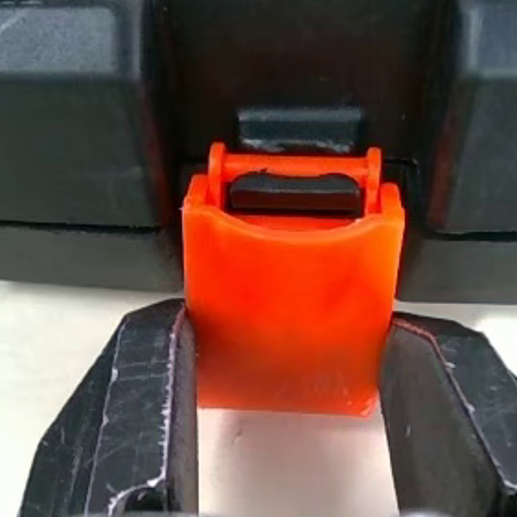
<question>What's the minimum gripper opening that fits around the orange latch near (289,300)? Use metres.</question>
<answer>0.027 m</answer>
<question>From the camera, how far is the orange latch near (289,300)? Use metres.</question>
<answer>0.092 m</answer>
